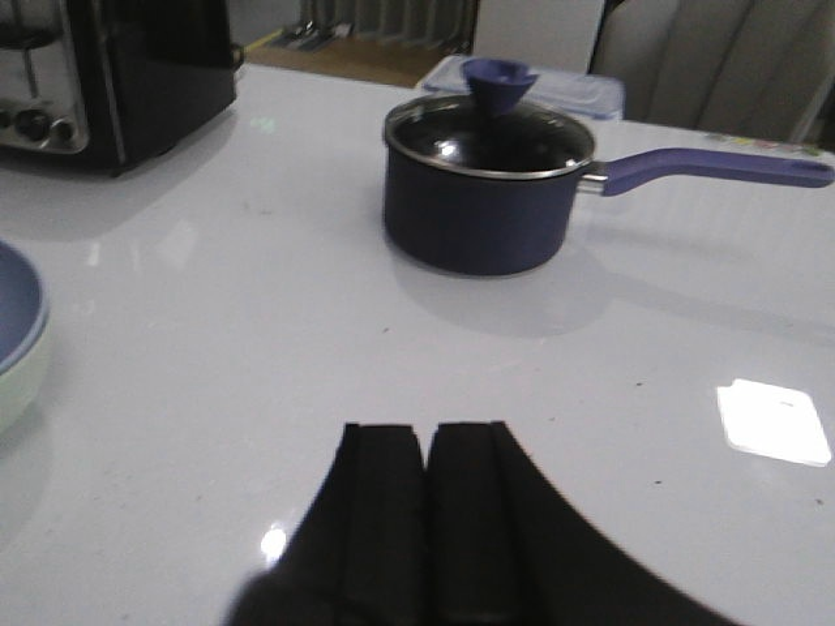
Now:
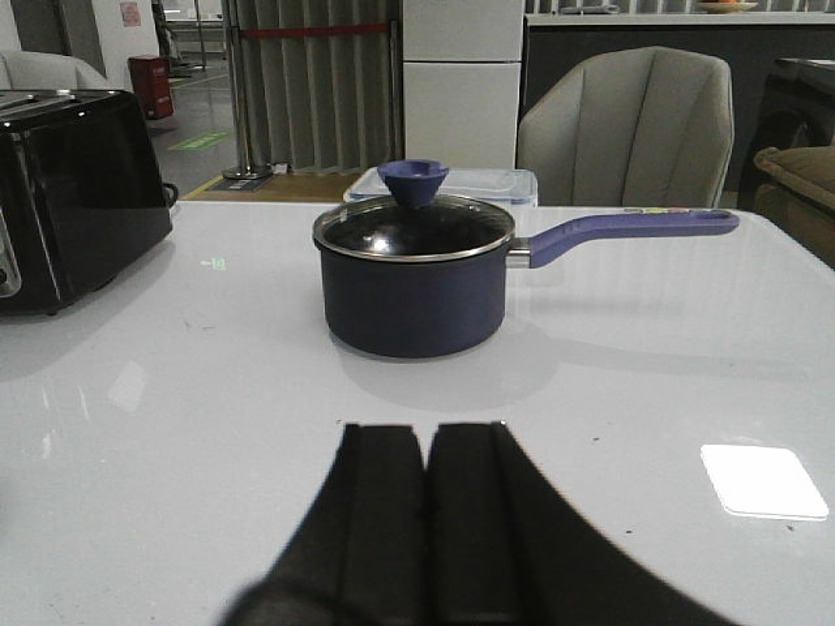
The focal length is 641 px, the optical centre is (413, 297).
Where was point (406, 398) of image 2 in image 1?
[455, 314]
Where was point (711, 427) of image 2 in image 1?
[759, 389]
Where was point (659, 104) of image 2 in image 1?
[766, 15]
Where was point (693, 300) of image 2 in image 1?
[764, 250]
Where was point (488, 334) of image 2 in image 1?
[545, 259]
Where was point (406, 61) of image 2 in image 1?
out of view
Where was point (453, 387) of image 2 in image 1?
[503, 310]
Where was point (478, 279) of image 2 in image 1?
[546, 203]
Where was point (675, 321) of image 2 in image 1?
[741, 270]
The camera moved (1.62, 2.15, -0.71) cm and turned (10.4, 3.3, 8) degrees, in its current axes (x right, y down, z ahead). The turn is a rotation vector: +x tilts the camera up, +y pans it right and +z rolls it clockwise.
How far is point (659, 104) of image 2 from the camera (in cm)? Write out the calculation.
Same point in image 1: (766, 15)
Lens distortion: small
Corrected for the turn = (766, 15) rotated by (-10.4, -3.3, -8) degrees = (668, 111)
Disparity in x = 668 - 659 = 9 px, too small to triangulate
Depth: about 147.5 cm
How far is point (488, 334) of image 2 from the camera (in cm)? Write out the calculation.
Same point in image 1: (545, 259)
Lens distortion: small
Corrected for the turn = (545, 259) rotated by (-10.4, -3.3, -8) degrees = (509, 360)
Disparity in y = 360 - 334 = 26 px
Pixels from centre = 360 - 297 = 63 px
Depth = (focal length * move down - pixels from centre * move ahead) / disparity = (641 * 2.15 - 63 * (-0.71)) / 26 = (1378.15 - (-44.73)) / 26 = 1422.88 / 26 = 54.7 cm
